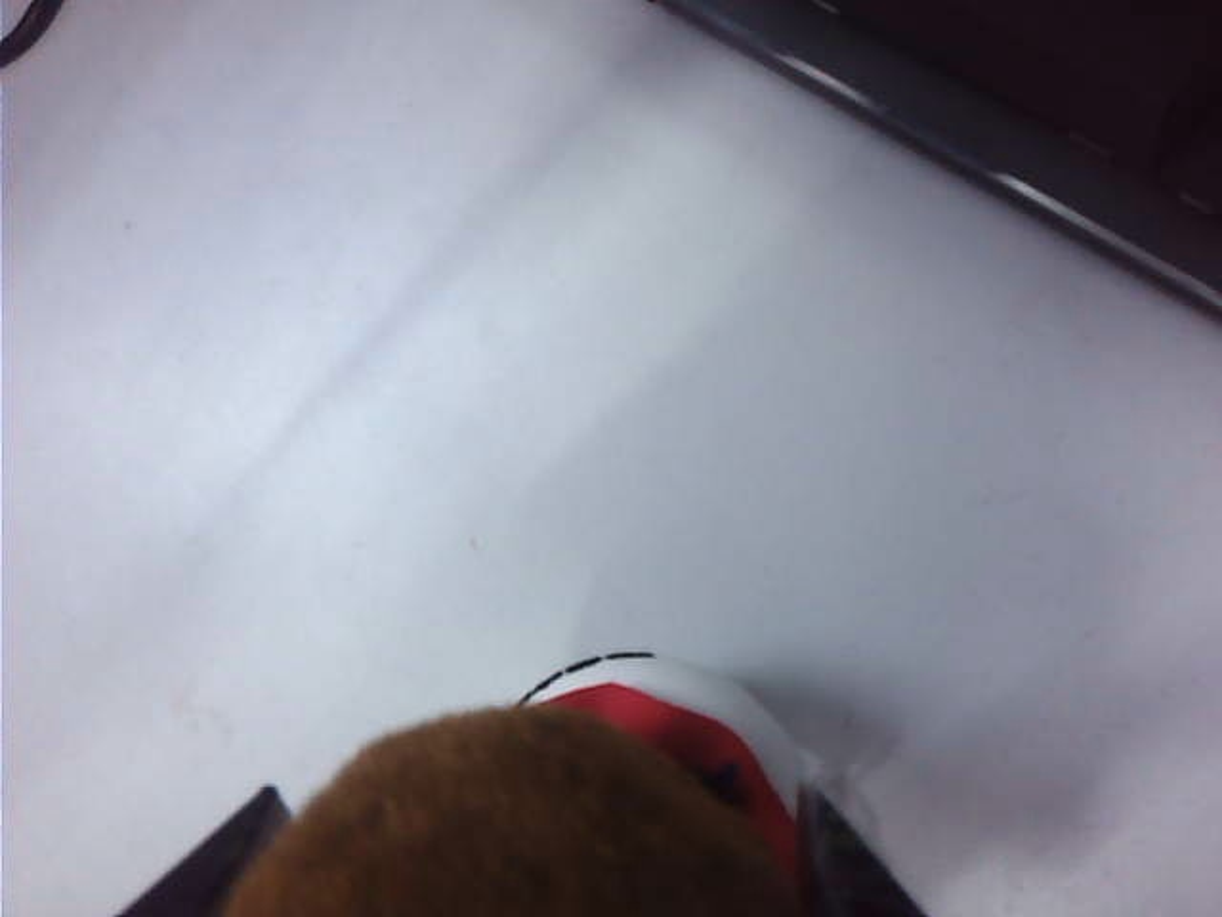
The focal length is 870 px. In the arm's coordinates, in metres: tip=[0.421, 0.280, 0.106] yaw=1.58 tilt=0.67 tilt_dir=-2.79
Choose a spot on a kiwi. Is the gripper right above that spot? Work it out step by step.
Kiwi: at (518, 824)
Going straight down, the gripper lands at: (540, 793)
Offset right in the image ≈ 0.006 m, ignoring height (the point only appears left of the landing spot because of the viewpoint)
Offset up in the image ≈ 0.004 m
Image right, in the arm's axes = (cos(yaw), sin(yaw)) = (cos(1.58), sin(1.58)) = (-0.009, 1.000)
Image up, in the arm's axes = (-sin(yaw), cos(yaw)) = (-1.000, -0.009)
Move = offset right * image right + offset up * image up = 0.006 * (-0.009, 1.000) + 0.004 * (-1.000, -0.009) = (-0.004, 0.006) m
Target = tip + move = (0.421, 0.280) + (-0.004, 0.006) = (0.417, 0.286) m
Length of the move = sqrt((-0.004)^2 + 0.006^2) = 0.007 m
Lined up (within 0.02 m)? 0.007 < 0.02, so yes
